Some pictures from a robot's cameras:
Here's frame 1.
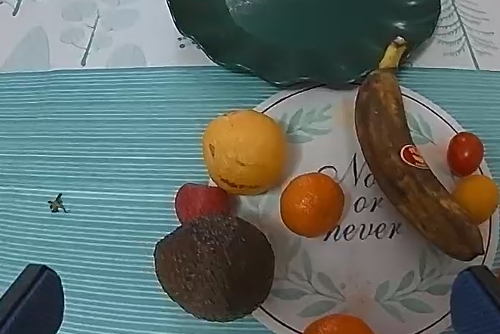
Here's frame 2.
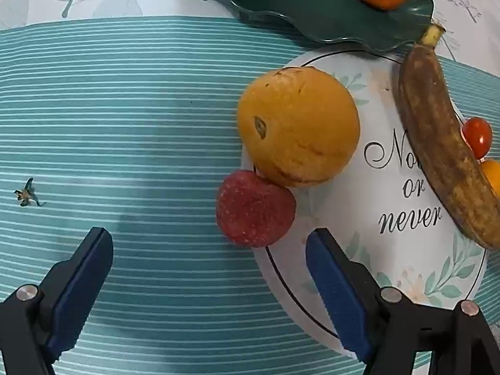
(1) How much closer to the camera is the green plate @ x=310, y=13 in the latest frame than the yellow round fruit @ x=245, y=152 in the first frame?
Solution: 85 mm
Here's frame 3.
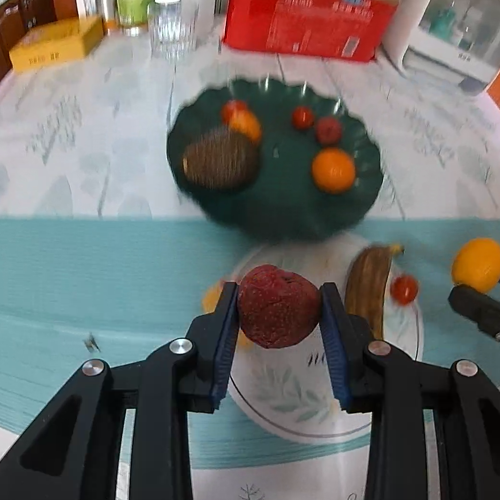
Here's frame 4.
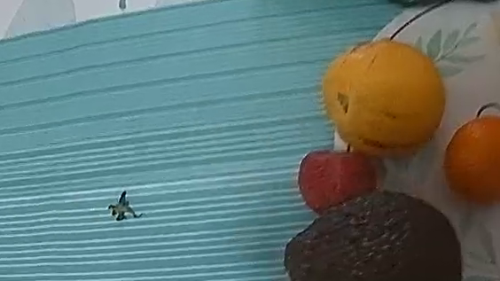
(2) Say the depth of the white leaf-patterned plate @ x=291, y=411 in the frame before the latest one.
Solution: 206 mm
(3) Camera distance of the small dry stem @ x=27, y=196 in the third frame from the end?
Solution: 135 mm
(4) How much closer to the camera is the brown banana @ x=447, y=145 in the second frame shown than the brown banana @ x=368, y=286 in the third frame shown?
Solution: 110 mm
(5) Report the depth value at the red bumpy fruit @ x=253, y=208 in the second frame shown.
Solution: 112 mm
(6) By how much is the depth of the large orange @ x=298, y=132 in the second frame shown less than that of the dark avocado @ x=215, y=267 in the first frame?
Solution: 124 mm
